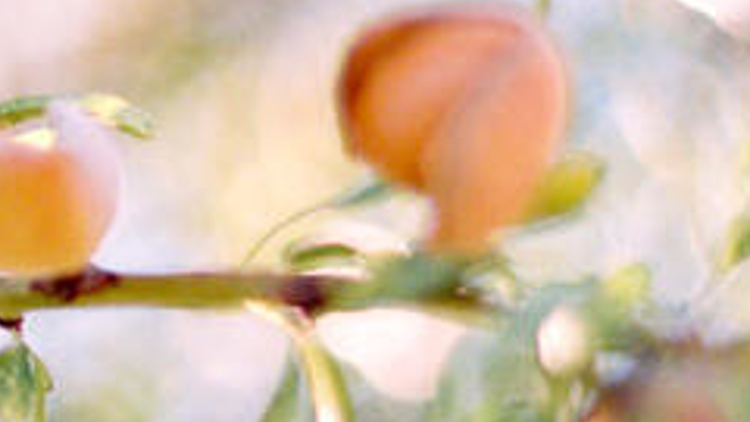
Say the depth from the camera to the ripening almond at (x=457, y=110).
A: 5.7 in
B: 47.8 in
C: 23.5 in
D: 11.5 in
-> C
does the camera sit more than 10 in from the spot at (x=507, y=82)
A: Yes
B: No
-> A
